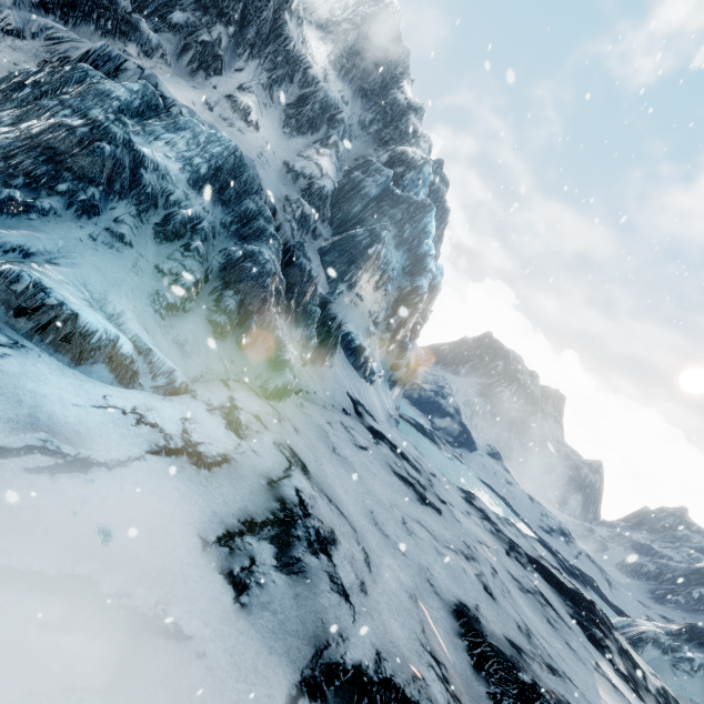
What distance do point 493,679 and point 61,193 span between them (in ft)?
41.6

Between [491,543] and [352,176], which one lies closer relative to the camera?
[491,543]

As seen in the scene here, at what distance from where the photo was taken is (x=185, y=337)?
8.24 m

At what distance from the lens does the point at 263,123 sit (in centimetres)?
2278

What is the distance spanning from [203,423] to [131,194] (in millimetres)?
5869

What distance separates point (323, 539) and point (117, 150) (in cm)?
924

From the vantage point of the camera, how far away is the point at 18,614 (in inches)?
116

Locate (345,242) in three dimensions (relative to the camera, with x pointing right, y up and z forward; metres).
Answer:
(-0.41, 7.20, 23.45)

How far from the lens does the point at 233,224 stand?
11.0 m

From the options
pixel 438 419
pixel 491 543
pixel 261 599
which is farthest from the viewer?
pixel 438 419

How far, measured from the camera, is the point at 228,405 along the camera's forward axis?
25.6ft

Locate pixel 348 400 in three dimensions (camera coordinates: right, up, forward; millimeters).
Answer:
(-194, -2333, 17117)

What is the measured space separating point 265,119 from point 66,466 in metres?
25.2

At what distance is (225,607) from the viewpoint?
4184mm

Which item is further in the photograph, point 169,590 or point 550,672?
point 550,672

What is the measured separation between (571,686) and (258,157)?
25.4 m

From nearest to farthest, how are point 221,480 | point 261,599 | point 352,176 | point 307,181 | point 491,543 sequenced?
point 261,599 < point 221,480 < point 491,543 < point 307,181 < point 352,176

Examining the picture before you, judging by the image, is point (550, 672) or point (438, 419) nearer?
point (550, 672)

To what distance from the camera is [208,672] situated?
11.6ft

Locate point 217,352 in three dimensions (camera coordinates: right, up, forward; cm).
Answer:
(-347, -2, 913)

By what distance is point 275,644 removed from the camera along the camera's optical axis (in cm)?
420

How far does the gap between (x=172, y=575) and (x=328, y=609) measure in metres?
2.27

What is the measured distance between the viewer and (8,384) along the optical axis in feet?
14.3
